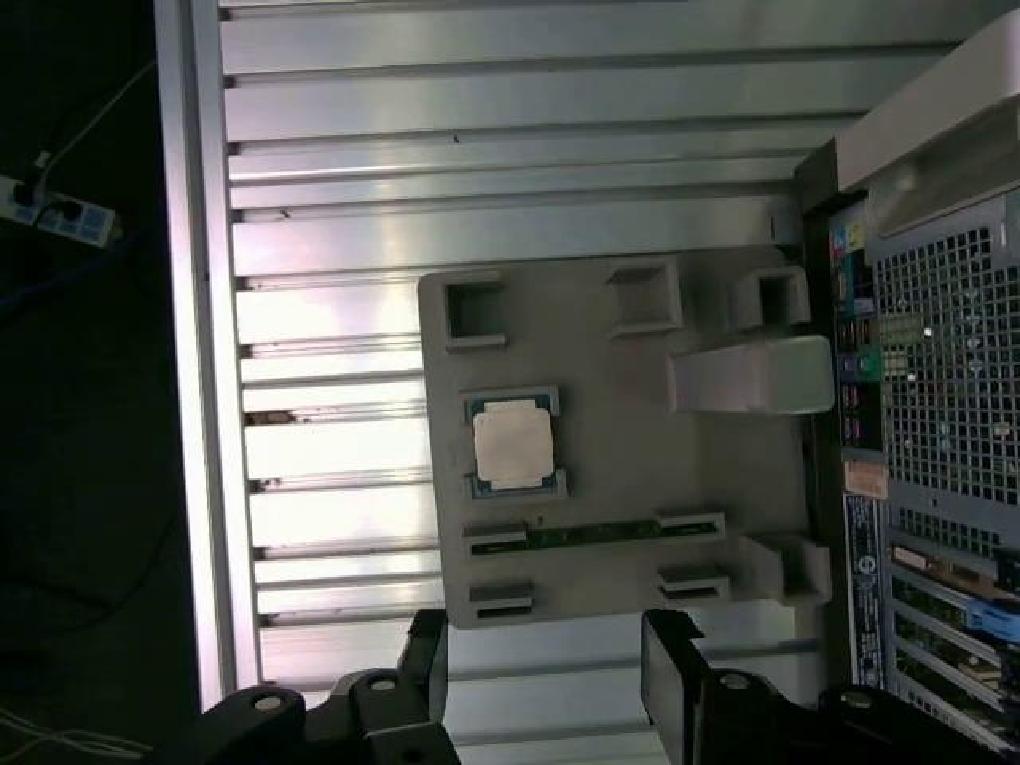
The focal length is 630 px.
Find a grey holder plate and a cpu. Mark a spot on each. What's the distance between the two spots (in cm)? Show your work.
Grey holder plate: pixel (639, 477), depth ≈ 36.9 cm
Cpu: pixel (513, 443), depth ≈ 35.2 cm
Difference in the image plane ≈ 7.7 cm
Depth difference = 36.9 - 35.2 = 1.7 cm
Straight-line distance = sqrt(difference in the image plane^2 + depth difference^2) = sqrt(7.7^2 + 1.7^2) = 7.9 cm
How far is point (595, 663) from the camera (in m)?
0.376
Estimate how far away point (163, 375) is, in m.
1.160
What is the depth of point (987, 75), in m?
0.225
